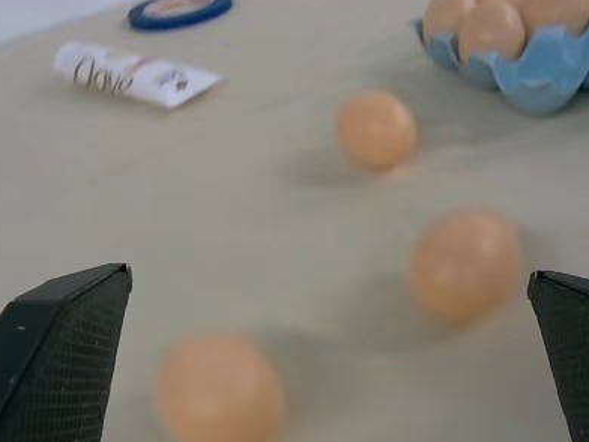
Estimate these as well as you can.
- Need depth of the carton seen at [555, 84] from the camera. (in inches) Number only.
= 12.9
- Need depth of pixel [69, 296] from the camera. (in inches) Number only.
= 3.1
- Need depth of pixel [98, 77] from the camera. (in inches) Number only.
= 18.6
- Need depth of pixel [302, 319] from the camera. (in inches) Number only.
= 9.1
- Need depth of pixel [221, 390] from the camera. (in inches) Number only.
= 6.9
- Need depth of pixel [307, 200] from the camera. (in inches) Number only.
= 12.0
